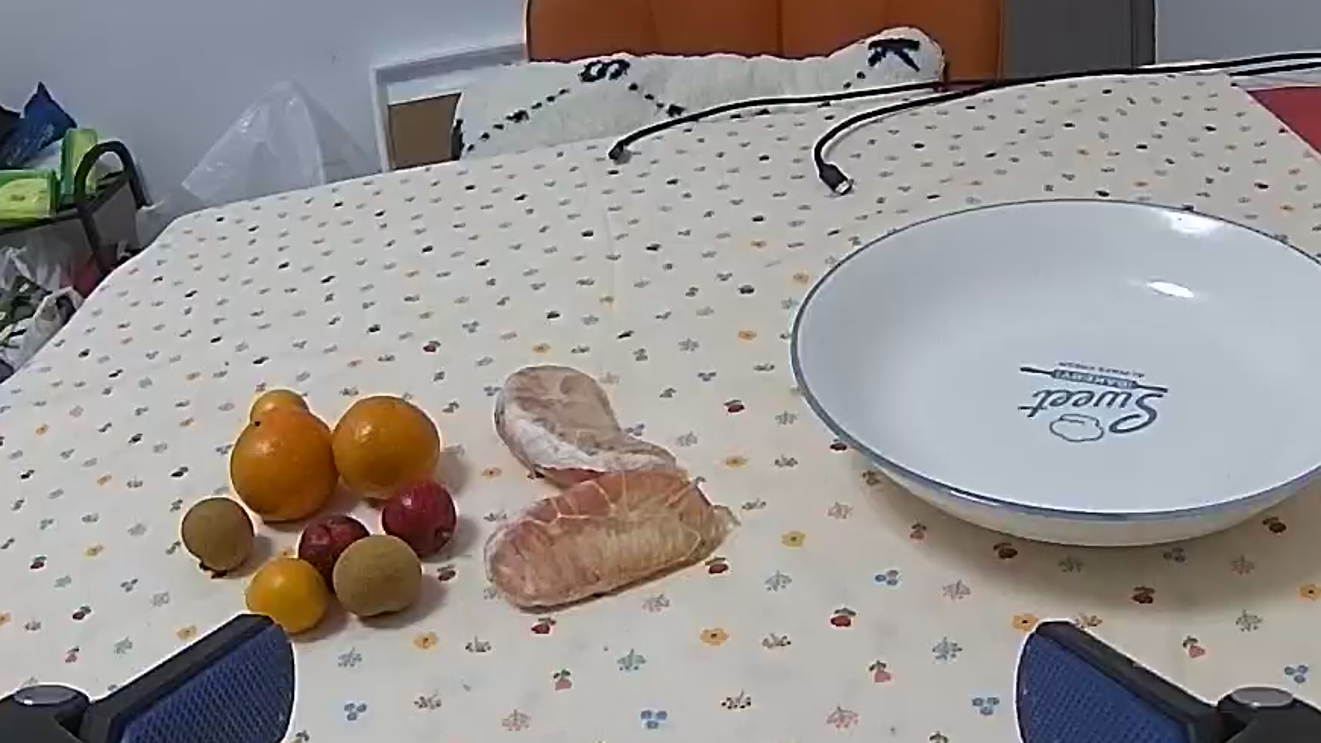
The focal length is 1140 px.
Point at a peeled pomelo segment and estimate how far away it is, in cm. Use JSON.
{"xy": [621, 528], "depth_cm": 34.6}
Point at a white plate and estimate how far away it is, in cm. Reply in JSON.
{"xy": [1051, 370], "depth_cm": 39.7}
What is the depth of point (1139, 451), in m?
0.349
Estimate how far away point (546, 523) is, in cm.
34.5
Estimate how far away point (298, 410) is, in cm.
40.2
